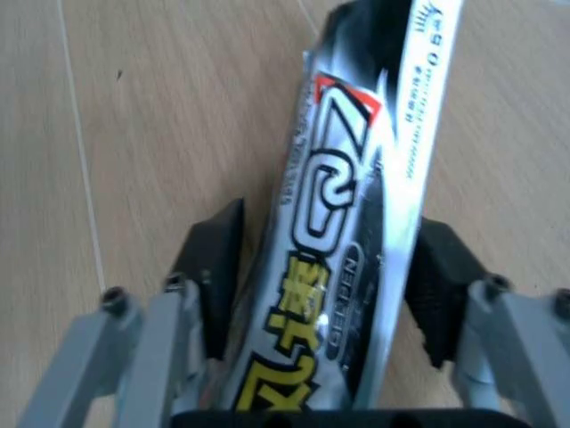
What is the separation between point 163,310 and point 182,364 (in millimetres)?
11

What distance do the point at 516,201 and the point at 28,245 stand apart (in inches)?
9.92

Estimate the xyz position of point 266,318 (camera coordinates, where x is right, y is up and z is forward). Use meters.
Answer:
(-0.005, -0.026, 0.095)

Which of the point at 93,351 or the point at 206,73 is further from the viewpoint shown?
the point at 206,73

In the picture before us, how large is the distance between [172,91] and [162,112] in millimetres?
12

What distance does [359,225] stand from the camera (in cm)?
9.4

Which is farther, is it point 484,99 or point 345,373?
point 484,99

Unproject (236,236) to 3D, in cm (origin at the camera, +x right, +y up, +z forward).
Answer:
(-1.8, -0.6, 11.5)

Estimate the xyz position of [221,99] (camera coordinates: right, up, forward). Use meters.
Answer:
(-0.035, 0.051, 0.168)

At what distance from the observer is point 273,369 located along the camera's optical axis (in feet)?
0.30

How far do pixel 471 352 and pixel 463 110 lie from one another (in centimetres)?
11.4

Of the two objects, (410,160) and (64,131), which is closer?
(410,160)

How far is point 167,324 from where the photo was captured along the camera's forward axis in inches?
2.79

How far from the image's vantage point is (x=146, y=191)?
6.09 inches

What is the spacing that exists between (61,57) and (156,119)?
0.08m

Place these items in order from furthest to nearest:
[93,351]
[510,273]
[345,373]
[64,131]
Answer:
[64,131] → [510,273] → [345,373] → [93,351]

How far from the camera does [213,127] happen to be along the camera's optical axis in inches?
6.43

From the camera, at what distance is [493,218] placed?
0.452 feet

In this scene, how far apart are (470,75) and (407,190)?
10.8 cm

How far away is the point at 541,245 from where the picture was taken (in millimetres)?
133

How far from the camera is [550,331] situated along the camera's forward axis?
65 mm

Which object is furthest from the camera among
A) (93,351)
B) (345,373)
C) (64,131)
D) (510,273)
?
(64,131)

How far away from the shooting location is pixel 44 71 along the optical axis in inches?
7.26
